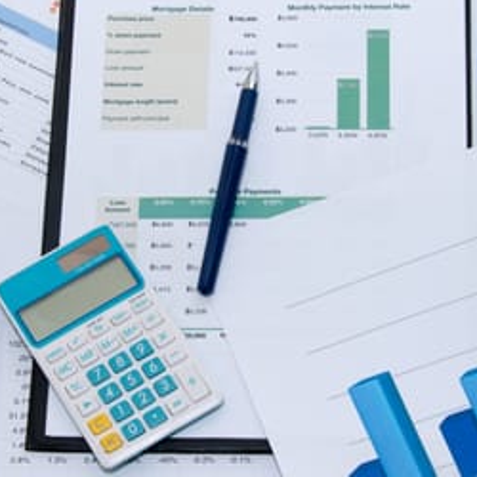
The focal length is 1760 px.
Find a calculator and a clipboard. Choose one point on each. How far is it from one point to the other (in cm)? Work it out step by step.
Calculator: pixel (107, 346), depth ≈ 96.4 cm
Clipboard: pixel (212, 63), depth ≈ 100.7 cm
Gap across the image ≈ 16.7 cm
Depth gap = 100.7 − 96.4 = 4.3 cm
Total distance = √(gap across the image² + depth gap²) = √(16.7² + 4.3²) = 17.2 cm
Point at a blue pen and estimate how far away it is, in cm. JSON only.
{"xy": [229, 184], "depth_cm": 97.8}
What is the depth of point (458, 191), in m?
0.979
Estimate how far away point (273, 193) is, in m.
0.988
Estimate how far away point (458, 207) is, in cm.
97.8
